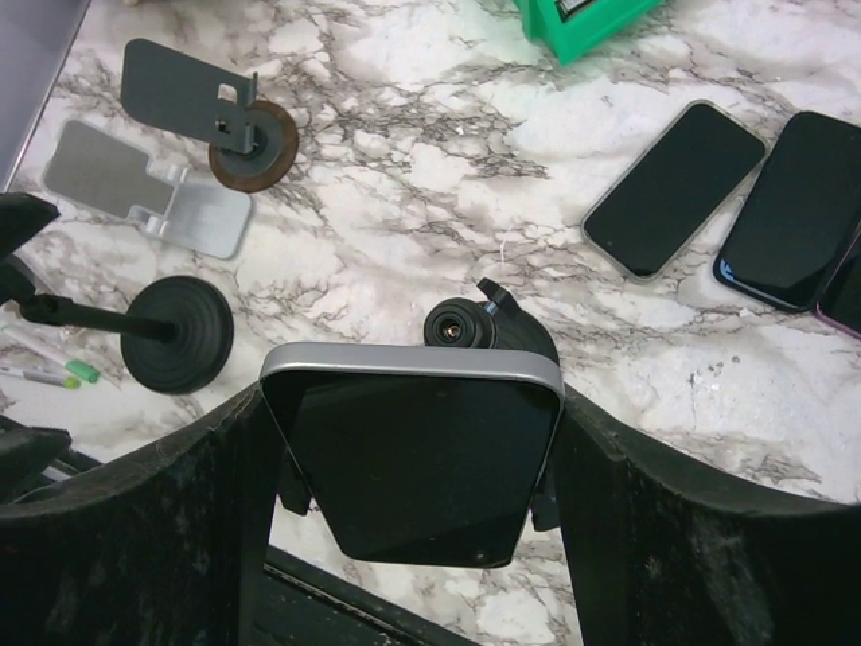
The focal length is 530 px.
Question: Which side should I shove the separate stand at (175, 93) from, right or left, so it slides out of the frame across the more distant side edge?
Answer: left

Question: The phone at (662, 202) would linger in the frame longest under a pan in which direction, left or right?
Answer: right

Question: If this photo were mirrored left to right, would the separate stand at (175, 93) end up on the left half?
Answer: no

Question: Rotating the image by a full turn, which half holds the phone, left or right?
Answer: right

